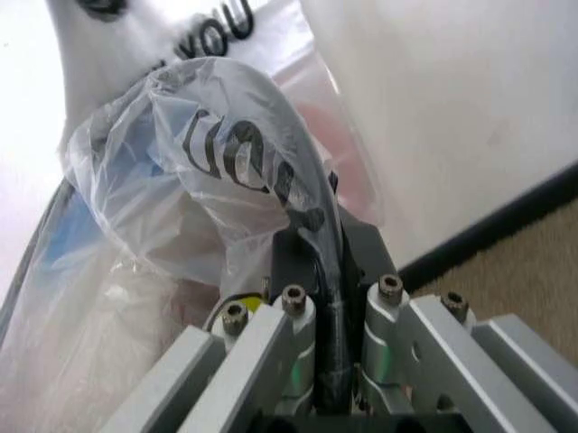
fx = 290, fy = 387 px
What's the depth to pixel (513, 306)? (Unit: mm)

Roughly 422 millimetres.

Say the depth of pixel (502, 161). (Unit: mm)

Roughly 402 millimetres.

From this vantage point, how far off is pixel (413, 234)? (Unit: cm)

Roughly 45.8 centimetres.

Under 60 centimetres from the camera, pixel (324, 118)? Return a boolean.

True

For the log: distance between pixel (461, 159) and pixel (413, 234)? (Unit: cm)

Roughly 10.8 centimetres.

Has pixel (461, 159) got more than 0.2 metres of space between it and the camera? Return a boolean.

True

